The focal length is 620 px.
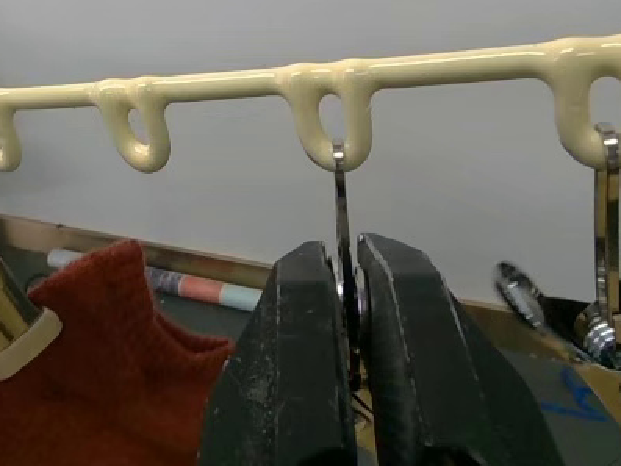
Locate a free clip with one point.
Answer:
(340, 229)

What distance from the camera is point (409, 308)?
7.7 cm

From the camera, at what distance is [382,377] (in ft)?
0.25

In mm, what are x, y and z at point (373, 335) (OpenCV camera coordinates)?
(8, 13, 82)

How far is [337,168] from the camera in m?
0.11

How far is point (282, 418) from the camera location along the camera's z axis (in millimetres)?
63

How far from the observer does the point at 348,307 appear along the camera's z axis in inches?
3.65

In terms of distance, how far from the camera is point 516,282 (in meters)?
0.13

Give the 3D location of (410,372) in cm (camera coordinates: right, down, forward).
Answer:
(1.1, 1.5, 6.8)

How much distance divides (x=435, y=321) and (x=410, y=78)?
0.154 feet

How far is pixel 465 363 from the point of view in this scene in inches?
2.75

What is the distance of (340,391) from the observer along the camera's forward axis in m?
0.07
